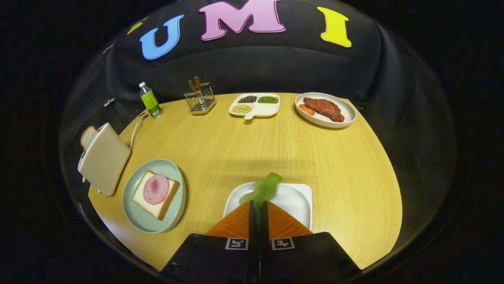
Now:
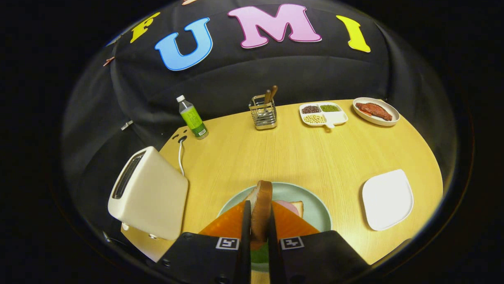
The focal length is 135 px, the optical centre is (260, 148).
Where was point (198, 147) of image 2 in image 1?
[149, 125]
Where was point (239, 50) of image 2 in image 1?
[200, 42]
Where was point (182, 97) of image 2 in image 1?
[143, 83]
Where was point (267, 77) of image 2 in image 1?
[220, 66]
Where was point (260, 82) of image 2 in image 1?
[213, 71]
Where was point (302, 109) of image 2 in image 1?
[240, 99]
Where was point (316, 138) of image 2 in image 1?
[230, 128]
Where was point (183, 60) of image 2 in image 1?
[155, 51]
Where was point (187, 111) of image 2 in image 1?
[145, 95]
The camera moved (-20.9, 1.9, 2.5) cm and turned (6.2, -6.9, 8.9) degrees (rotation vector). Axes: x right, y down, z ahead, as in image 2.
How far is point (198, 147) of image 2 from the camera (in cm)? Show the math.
Match in image 1: (149, 125)
Lens distortion: too large to triangulate
Depth ≈ 49.3 cm
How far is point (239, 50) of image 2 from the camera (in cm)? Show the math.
Match in image 1: (200, 42)
Lens distortion: too large to triangulate
Depth ≈ 43.3 cm
